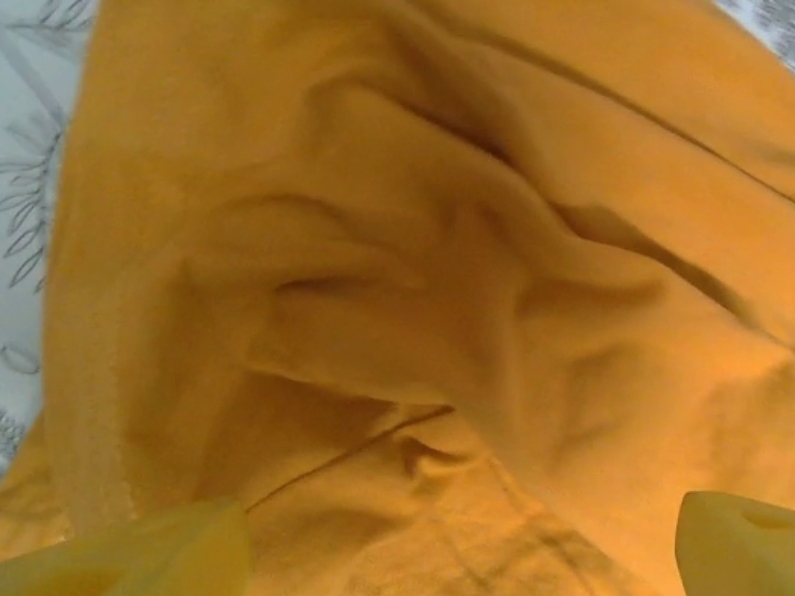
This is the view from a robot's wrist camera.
- The fabric at 383,292, relative to the gripper: left side or right side?
- Left.
- Still short of the fabric at 383,292 after the jaws advance 10 cm straight ahead? True or false?
- False.
- What's the end-effector-frame vertical offset between the gripper's line and the fabric at 383,292?
- 1.4 cm up.
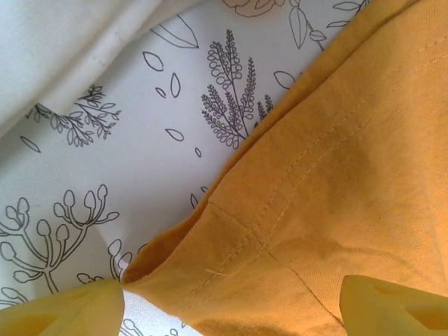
- The white cloth at 35,60, relative to the gripper: left side or right side?
- Left.
- What's the end-effector-frame vertical offset between the gripper's line and the white cloth at 35,60?
- 6.8 cm up.
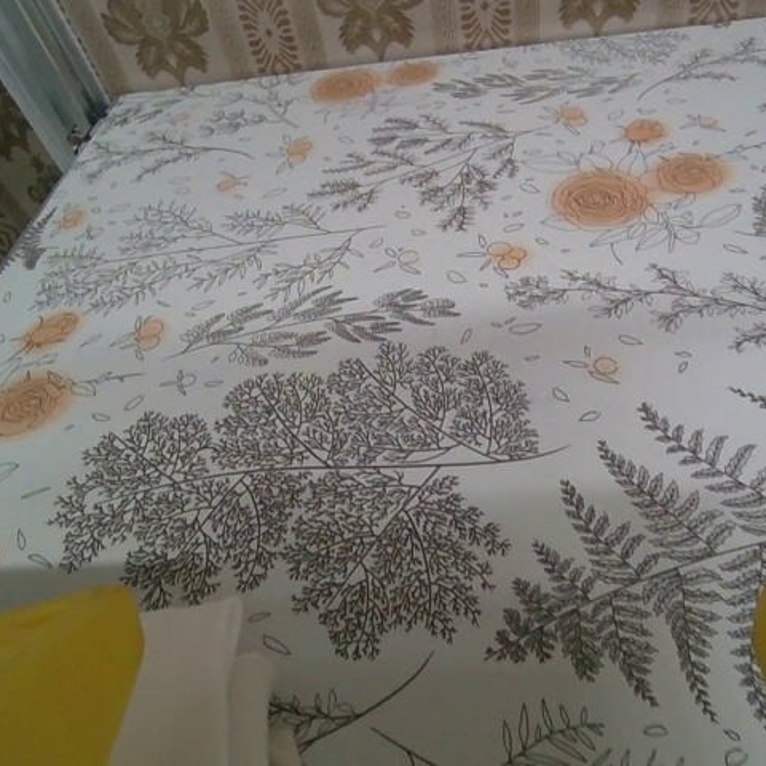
- The fabric at 481,363, relative to the gripper: left side or right side?
- Right.
